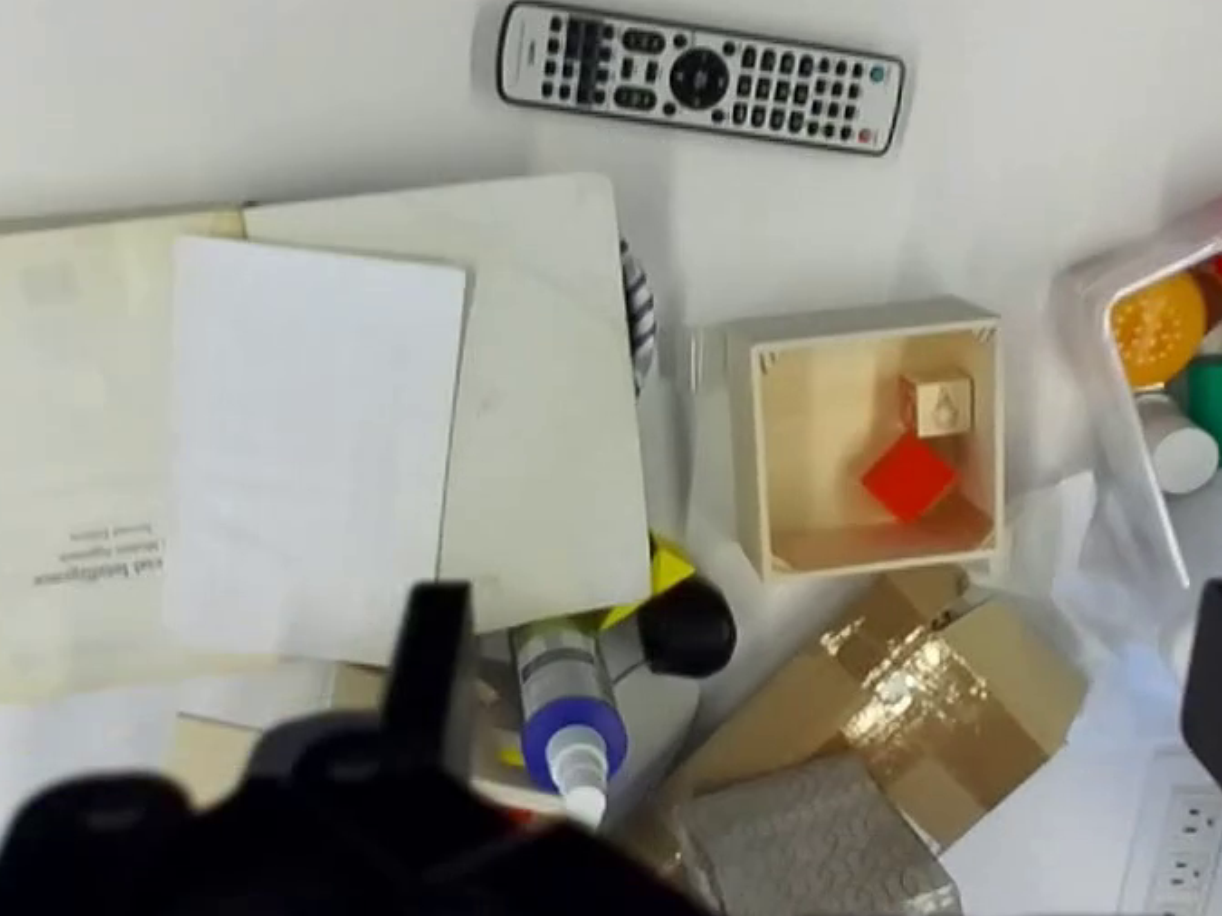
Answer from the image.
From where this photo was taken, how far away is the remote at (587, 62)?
66.0 centimetres

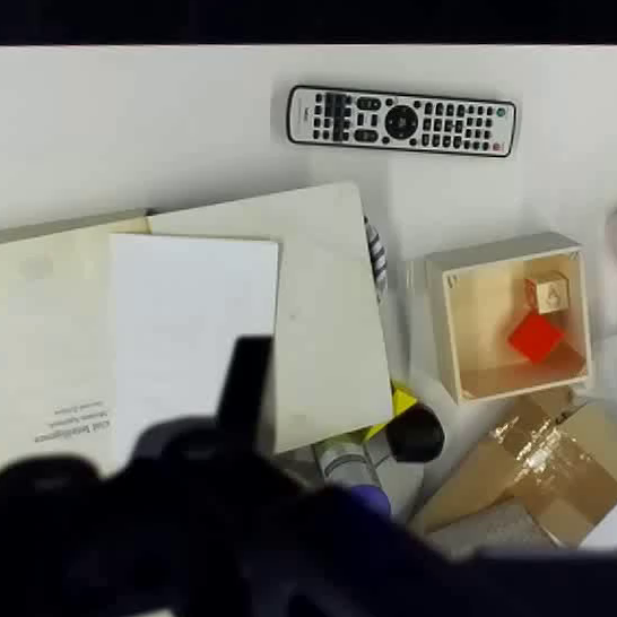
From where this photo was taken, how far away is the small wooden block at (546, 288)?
77.8 centimetres

